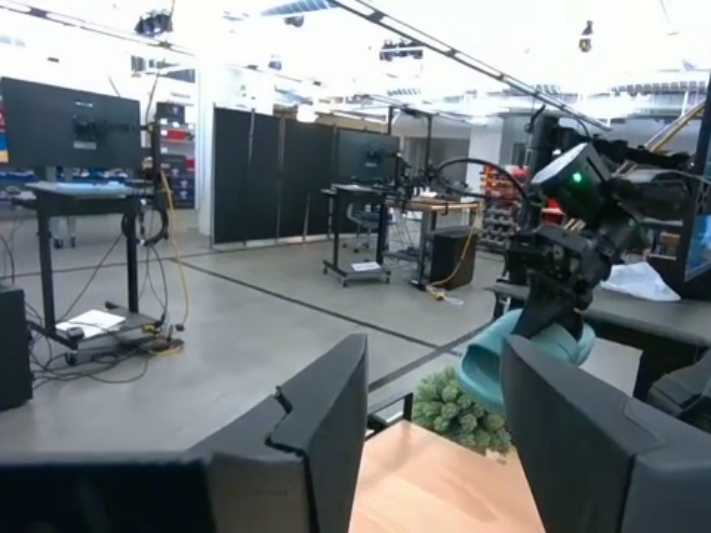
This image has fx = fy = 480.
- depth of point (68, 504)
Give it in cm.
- Around 3.7 cm.
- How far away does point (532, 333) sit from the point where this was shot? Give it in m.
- Around 0.499 m.
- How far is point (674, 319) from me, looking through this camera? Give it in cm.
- Around 88.0 cm.
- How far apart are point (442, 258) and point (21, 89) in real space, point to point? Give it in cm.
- Around 349.7 cm.
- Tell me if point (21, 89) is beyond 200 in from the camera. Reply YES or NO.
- NO.
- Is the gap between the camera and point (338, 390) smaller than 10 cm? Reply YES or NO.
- YES.
